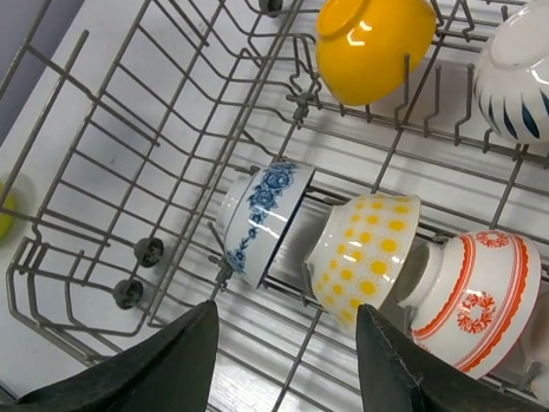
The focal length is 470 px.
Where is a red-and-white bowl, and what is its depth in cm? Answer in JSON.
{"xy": [474, 288], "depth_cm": 28.7}
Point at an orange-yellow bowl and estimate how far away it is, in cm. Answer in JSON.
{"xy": [374, 23], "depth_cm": 36.2}
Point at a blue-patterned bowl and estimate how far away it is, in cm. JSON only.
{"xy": [263, 218], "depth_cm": 35.4}
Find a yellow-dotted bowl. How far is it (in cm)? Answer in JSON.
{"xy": [367, 252], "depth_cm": 31.8}
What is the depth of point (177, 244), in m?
0.500
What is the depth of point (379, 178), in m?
0.431
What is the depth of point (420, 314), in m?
0.313
